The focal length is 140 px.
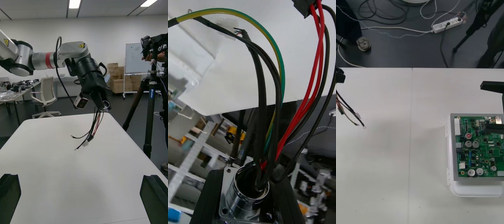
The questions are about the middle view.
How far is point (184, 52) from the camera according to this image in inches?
14.81

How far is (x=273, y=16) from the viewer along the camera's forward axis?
23.4cm

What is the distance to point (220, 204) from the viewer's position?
80mm

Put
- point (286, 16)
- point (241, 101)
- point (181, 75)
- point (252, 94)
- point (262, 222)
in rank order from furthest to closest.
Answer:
1. point (241, 101)
2. point (252, 94)
3. point (181, 75)
4. point (286, 16)
5. point (262, 222)

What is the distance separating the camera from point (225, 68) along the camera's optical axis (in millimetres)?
392

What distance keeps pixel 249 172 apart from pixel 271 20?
0.254 meters

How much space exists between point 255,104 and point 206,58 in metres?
0.219

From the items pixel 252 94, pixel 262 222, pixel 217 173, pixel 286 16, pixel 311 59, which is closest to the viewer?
pixel 262 222

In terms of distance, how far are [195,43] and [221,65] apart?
3.34 inches

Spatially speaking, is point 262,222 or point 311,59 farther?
point 311,59

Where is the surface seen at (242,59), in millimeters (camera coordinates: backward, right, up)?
(-340, -20, 130)

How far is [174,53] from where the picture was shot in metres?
0.367

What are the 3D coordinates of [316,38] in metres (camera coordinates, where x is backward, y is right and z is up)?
(-0.237, 0.115, 0.128)

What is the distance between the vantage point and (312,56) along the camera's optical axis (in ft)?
0.874

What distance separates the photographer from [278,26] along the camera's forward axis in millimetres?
244

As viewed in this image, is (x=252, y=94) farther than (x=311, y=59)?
Yes

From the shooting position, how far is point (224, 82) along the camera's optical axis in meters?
0.456

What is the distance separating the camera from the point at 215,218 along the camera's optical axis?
0.245ft

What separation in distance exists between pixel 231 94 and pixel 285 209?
0.448 meters

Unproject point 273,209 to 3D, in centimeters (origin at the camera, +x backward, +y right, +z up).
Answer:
(-8.3, 1.4, -6.0)

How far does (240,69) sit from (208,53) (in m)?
0.097

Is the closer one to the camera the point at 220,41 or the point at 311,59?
the point at 311,59

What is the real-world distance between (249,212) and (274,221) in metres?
0.016
